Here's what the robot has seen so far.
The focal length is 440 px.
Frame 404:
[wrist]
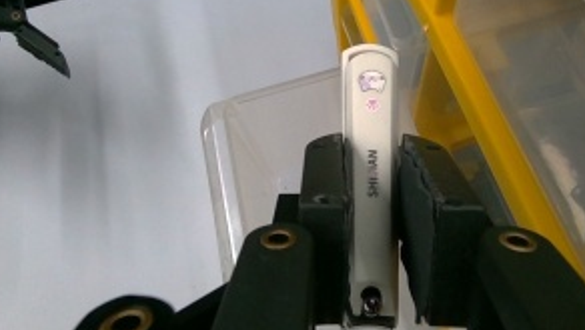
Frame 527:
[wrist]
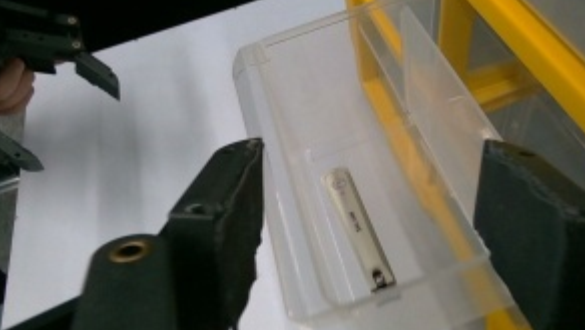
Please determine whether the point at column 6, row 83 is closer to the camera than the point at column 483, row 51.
no
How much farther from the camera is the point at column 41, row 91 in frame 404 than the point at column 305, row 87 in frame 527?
23.3 cm
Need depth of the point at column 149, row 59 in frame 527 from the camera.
around 50.9 cm
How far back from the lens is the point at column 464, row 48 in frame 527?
around 21.9 cm
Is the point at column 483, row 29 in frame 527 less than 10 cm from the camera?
no
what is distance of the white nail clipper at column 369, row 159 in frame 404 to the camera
around 9.0 cm
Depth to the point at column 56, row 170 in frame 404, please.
around 40.7 cm
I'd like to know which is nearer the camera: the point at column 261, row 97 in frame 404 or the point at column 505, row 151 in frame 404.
the point at column 505, row 151 in frame 404
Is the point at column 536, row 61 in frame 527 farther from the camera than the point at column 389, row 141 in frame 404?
yes
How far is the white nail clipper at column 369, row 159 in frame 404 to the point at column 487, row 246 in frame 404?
around 3.1 cm
